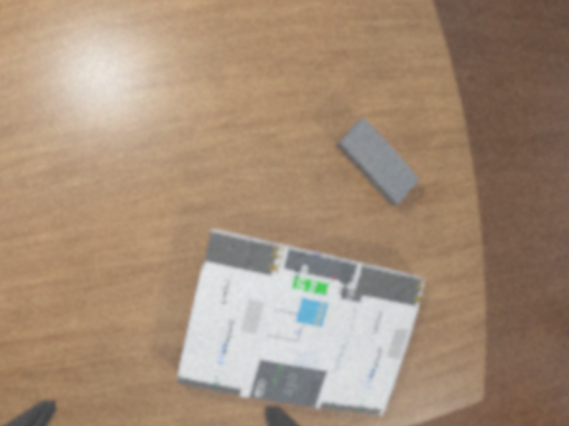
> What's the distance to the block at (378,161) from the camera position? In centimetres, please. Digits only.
44.2
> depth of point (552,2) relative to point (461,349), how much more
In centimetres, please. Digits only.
113.2
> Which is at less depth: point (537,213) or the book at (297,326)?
book at (297,326)
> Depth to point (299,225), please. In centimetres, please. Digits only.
44.9
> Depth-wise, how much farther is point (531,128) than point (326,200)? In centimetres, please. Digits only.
112.2
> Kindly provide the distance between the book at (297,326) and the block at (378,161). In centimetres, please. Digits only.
19.3
